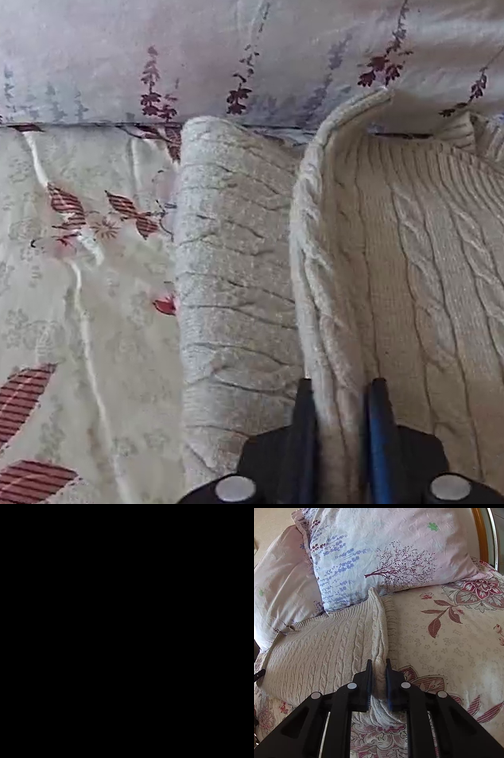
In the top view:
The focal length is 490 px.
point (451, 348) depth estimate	5.5in.
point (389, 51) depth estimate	7.7in.
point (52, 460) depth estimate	4.7in.
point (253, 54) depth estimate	7.5in.
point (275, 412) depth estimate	4.7in.
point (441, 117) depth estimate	9.2in.
